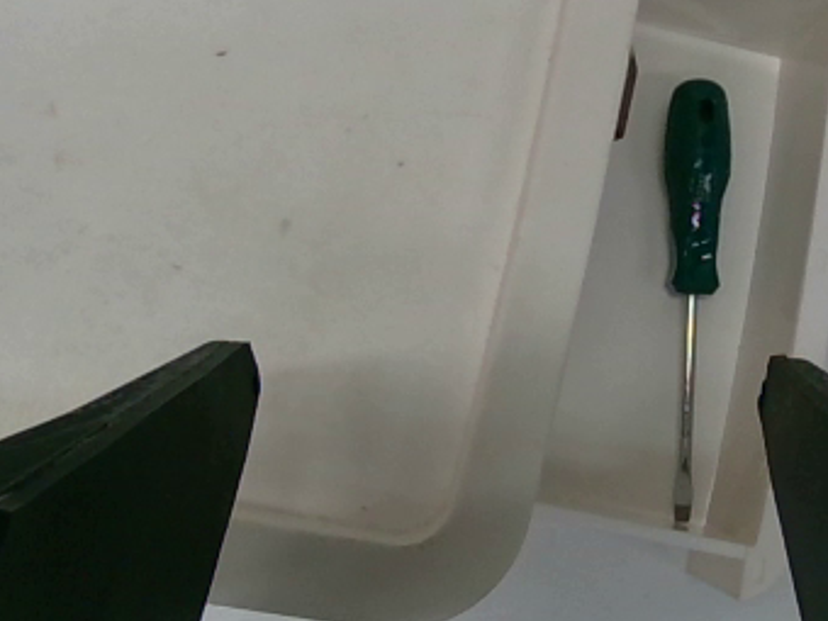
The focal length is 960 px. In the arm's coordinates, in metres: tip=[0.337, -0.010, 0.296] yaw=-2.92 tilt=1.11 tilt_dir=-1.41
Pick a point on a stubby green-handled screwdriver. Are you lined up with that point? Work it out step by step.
Stubby green-handled screwdriver: at (700, 108)
Spot straight below the gripper: (487, 393)
Offset right in the picture: about 0.107 m
Offset up in the picture: about 0.150 m
Picture right, in the arm's axes = (cos(yaw), sin(yaw)) = (cos(-2.92), sin(-2.92)) = (-0.976, -0.220)
Picture up, in the arm's axes = (-sin(yaw), cos(yaw)) = (0.220, -0.976)
Move = offset right * picture right + offset up * picture up = 0.107 * (-0.976, -0.220) + 0.150 * (0.220, -0.976) = (-0.071, -0.170) m
New position = tip + move = (0.337, -0.010) + (-0.071, -0.170) = (0.266, -0.180) m
Distance to move = sqrt((-0.071)^2 + (-0.170)^2) = 0.184 m
Lined up (within 0.02 m)? 0.184 >= 0.02, so no
